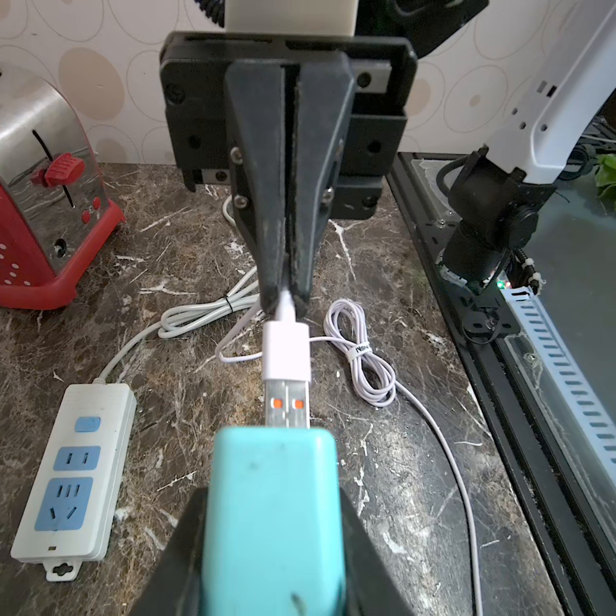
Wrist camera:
Q: Can you tell how far the white power strip at 73,474 is from the camera in m? Number only.
A: 0.274
Q: The white power strip at 73,474 width in m? Number only.
A: 0.065
Q: distance from camera to the teal charger adapter at 271,507 in m? Number only.
A: 0.065
Q: How far off is the USB plug at 286,349 from the white power strip at 73,474 in m? Number only.
A: 0.265
